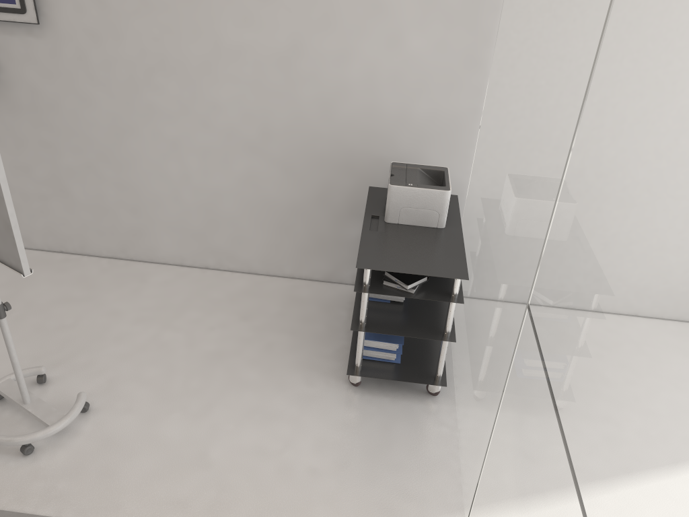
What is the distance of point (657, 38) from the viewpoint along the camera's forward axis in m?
1.26

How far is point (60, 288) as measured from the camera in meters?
4.12

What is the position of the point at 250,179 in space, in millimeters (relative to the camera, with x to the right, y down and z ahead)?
(-633, -533, 4025)

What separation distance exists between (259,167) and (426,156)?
110 centimetres

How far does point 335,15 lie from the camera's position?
3.43 m

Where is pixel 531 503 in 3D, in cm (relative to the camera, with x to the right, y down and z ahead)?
(56, 73, 178)

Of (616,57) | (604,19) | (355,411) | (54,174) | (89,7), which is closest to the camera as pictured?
(616,57)

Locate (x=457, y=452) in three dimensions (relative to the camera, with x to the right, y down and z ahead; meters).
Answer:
(0.59, 1.02, 3.12)

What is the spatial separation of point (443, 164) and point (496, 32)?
0.84 metres

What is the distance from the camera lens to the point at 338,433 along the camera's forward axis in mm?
3182

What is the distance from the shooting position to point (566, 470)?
59.9 inches

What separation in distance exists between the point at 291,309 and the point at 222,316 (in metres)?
0.47

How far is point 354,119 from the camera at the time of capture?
3.74 meters

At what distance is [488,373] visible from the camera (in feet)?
8.54

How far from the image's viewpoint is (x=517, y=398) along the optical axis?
2.07m

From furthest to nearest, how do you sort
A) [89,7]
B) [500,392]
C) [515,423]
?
[89,7] > [500,392] > [515,423]

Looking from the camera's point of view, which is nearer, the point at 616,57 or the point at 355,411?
the point at 616,57

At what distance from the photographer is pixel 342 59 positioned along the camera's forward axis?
3554 millimetres

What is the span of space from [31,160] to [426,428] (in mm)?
3183

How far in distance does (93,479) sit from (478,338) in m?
1.97

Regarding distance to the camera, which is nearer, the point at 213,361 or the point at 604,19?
the point at 604,19

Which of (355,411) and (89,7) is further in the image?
(89,7)

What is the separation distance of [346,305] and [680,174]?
10.4 feet
